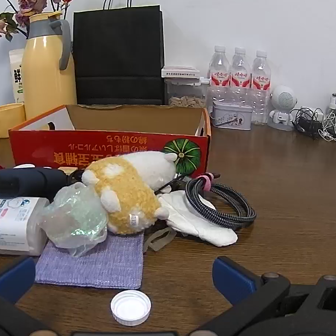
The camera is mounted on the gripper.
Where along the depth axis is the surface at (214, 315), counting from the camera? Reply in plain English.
The range from the camera to the surface at (214, 315) is 0.187m.
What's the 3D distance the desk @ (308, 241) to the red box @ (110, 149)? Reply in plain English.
The desk @ (308, 241) and the red box @ (110, 149) are 0.296m apart.
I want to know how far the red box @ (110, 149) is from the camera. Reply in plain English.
The distance between the camera and the red box @ (110, 149) comes out to 0.394m.
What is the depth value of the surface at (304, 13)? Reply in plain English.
The range from the camera to the surface at (304, 13) is 0.689m.
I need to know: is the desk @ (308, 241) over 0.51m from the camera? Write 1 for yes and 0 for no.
0
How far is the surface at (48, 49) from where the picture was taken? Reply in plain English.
Measured from the camera, the surface at (48, 49) is 0.564m away.
